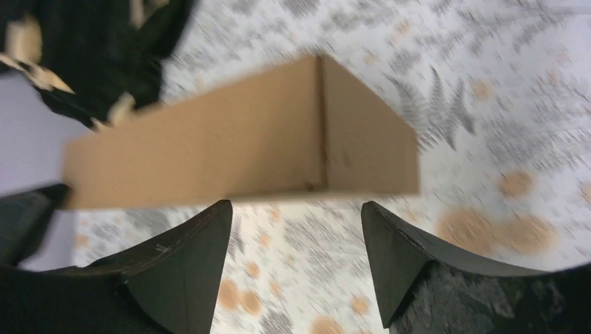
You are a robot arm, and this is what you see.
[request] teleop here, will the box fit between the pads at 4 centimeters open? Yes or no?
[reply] no
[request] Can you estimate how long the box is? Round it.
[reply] 26 centimeters
